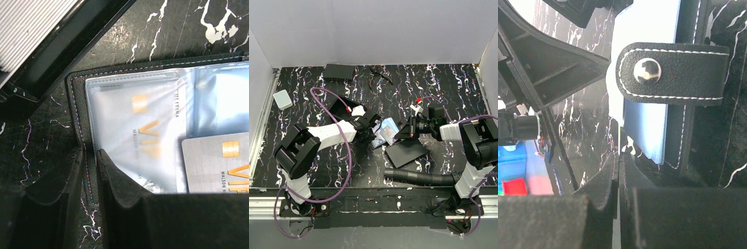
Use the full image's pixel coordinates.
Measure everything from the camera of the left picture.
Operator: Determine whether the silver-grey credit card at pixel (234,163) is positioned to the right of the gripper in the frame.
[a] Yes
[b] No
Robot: a
